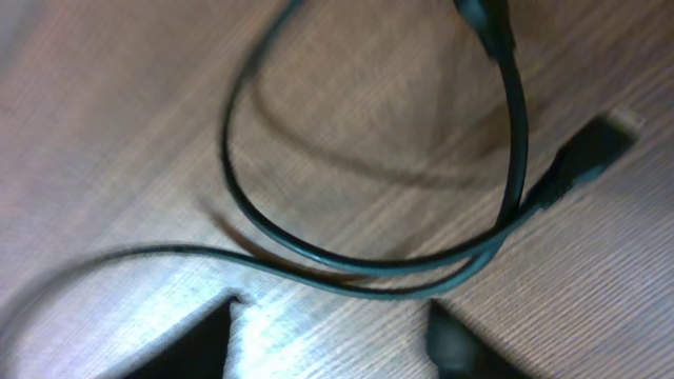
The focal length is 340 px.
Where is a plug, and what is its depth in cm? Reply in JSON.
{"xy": [602, 141], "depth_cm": 13.8}
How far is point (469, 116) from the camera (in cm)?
15.2
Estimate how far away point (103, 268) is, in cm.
21.0
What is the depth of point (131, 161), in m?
0.20
